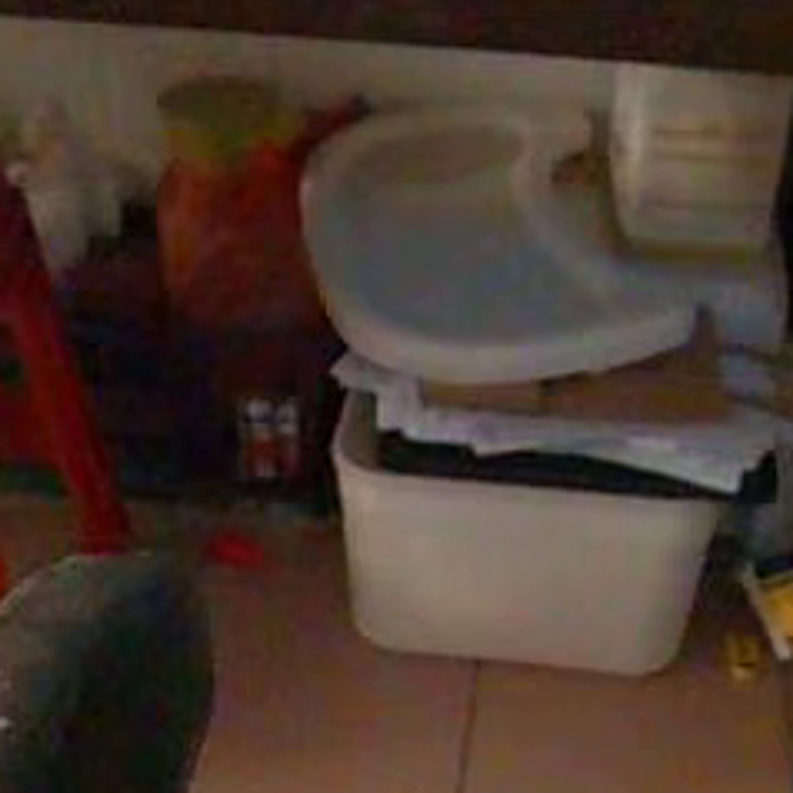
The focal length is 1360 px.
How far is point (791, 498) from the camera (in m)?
1.090
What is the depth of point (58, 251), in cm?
116.1
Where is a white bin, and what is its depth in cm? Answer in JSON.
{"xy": [524, 538], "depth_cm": 103.9}
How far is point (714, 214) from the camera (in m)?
1.120
